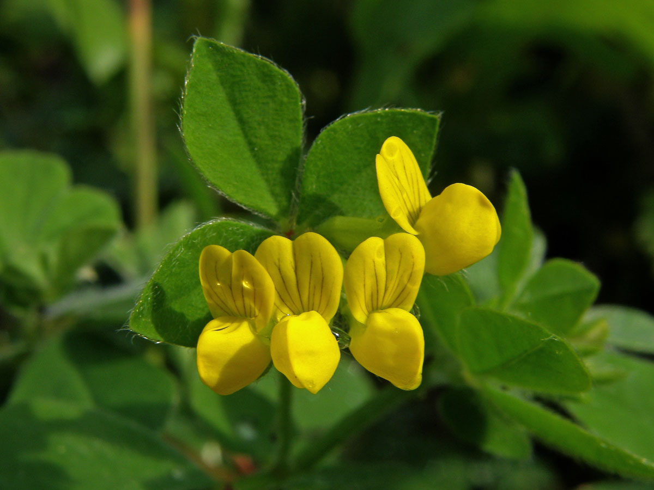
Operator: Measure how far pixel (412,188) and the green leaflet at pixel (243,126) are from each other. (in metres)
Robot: 0.014 metres
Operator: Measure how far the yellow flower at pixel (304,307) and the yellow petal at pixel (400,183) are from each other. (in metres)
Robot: 0.012 metres
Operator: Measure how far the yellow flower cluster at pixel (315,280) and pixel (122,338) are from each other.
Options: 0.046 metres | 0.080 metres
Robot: 0.046 metres
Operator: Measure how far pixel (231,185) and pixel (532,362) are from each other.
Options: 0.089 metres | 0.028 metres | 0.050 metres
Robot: 0.028 metres
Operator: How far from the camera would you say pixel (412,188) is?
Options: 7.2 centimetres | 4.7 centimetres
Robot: 7.2 centimetres
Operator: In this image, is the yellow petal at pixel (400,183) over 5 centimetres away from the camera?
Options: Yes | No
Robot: Yes
